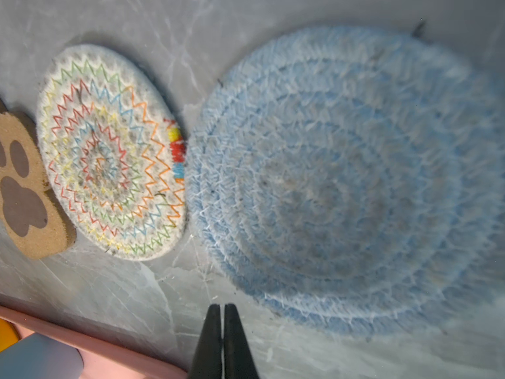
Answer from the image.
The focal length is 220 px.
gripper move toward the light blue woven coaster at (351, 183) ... 4.2 cm to the right, then 5.7 cm up, then 0.3 cm forward.
